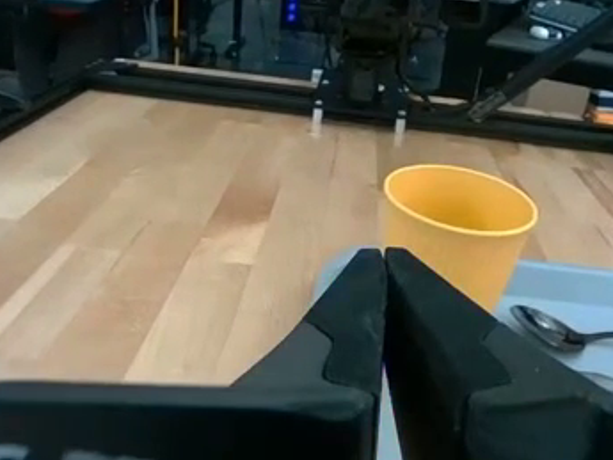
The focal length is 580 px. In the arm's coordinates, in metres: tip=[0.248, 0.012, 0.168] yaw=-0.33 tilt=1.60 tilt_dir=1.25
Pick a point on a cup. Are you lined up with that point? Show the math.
Cup: pixel (441, 194)
Where the gripper would land, going straight down: below the image
Gap right in the image ≈ 0.065 m
Gap up in the image ≈ 0.222 m
Image right, in the arm's axes = (cos(yaw), sin(yaw)) = (cos(-0.33), sin(-0.33)) = (0.946, -0.324)
Image up, in the arm's axes = (-sin(yaw), cos(yaw)) = (0.324, 0.946)
Move = gap right * image right + gap up * image up = 0.065 * (0.946, -0.324) + 0.222 * (0.324, 0.946) = (0.133, 0.189) m
New position = tip + move = (0.248, 0.012) + (0.133, 0.189) = (0.381, 0.201) m
Distance to move = sqrt(0.133^2 + 0.189^2) = 0.231 m
Lined up (within 0.02 m)? 0.231 >= 0.02, so no
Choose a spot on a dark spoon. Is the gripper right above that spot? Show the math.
Dark spoon: pixel (541, 324)
Where the gripper would land, going straight down: below the image
Gap right in the image ≈ 0.145 m
Gap up in the image ≈ 0.223 m
Image right, in the arm's axes = (cos(yaw), sin(yaw)) = (cos(-0.33), sin(-0.33)) = (0.946, -0.324)
Image up, in the arm's axes = (-sin(yaw), cos(yaw)) = (0.324, 0.946)
Move = gap right * image right + gap up * image up = 0.145 * (0.946, -0.324) + 0.223 * (0.324, 0.946) = (0.209, 0.164) m
New position = tip + move = (0.248, 0.012) + (0.209, 0.164) = (0.457, 0.176) m
Distance to move = sqrt(0.209^2 + 0.164^2) = 0.266 m
Lined up (within 0.02 m)? 0.266 >= 0.02, so no
